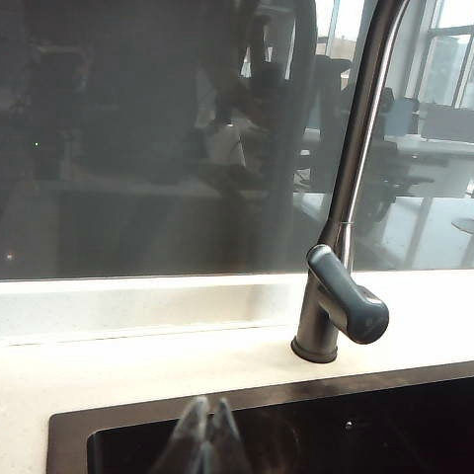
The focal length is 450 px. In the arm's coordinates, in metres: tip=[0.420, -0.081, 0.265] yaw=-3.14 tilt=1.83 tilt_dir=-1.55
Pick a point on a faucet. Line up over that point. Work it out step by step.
Faucet: at (337, 305)
Going straight down, the gripper lands: below the image
Error right in the image ≈ 0.085 m
Error up in the image ≈ 0.270 m
Image right, in the arm's axes = (cos(yaw), sin(yaw)) = (cos(-3.14), sin(-3.14)) = (-1.000, -0.002)
Image up, in the arm's axes = (-sin(yaw), cos(yaw)) = (0.002, -1.000)
Move = error right × image right + error up × image up = 0.085 × (-1.000, -0.002) + 0.270 × (0.002, -1.000) = (-0.084, -0.270) m
Goal = tip + move = (0.420, -0.081) + (-0.084, -0.270) = (0.336, -0.351) m
Length of the move = √((-0.084)² + (-0.270)²) = 0.283 m
Already lined up (within 0.02 m)? 0.283 ≥ 0.02, so no
